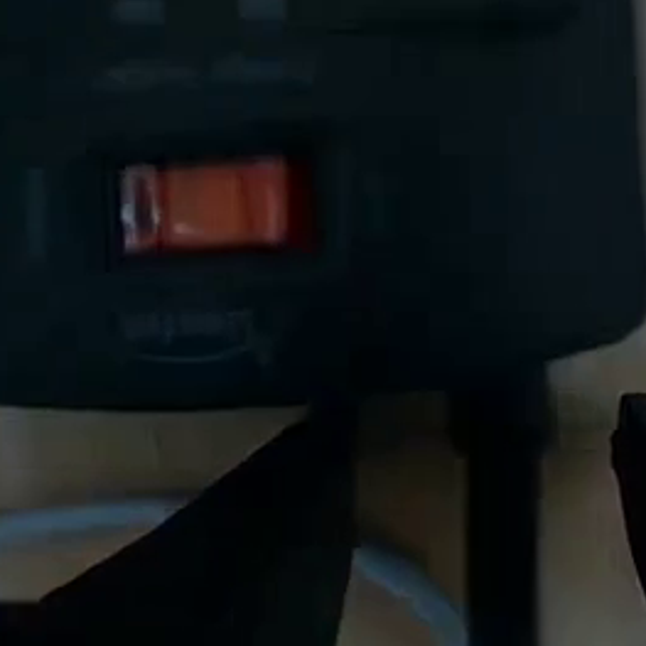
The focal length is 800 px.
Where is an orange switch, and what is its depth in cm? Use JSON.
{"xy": [202, 210], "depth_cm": 8.6}
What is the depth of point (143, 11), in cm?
8.5
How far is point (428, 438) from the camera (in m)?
0.107
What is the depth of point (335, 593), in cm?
8.4
